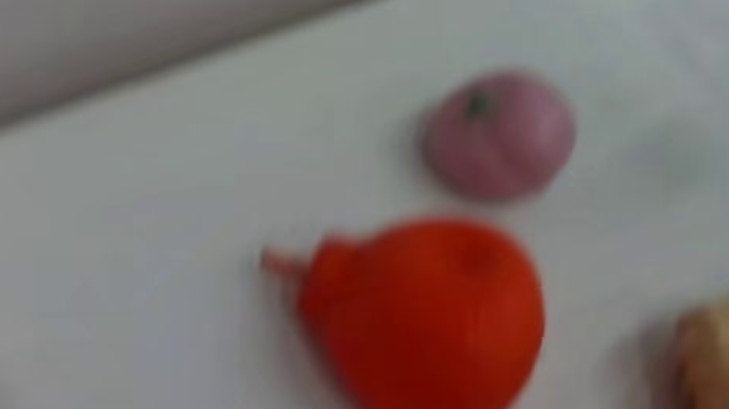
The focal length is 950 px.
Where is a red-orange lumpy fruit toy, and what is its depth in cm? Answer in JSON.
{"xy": [430, 323], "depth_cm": 32.4}
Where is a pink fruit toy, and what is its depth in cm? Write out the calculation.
Position in the image: (499, 137)
Edges: (439, 180), (561, 97)
Apparent span = √((561 − 439)² + (180 − 97)²) = 148 px
Real span ≈ 6.5 cm
Distance = focal length × real span ÷ apparent span = 950 × 6.5 ÷ 148 = 41.7 cm
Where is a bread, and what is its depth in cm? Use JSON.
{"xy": [714, 384], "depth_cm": 38.2}
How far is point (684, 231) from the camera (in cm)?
46.2
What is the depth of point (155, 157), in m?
0.414
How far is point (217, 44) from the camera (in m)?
0.492
